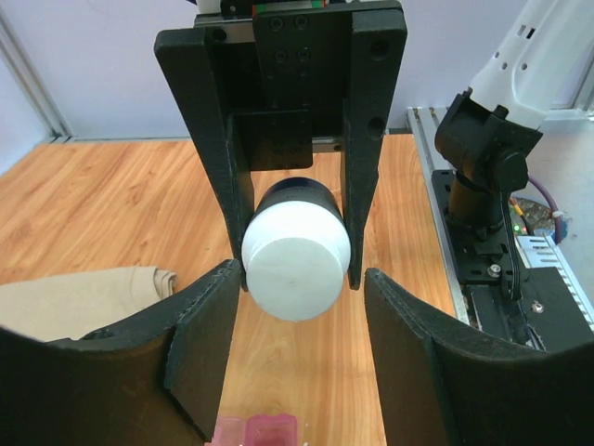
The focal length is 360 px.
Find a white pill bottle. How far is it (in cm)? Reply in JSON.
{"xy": [295, 246], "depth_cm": 13.8}
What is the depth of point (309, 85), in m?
0.17
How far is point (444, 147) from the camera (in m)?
0.38
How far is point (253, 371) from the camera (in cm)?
33.1
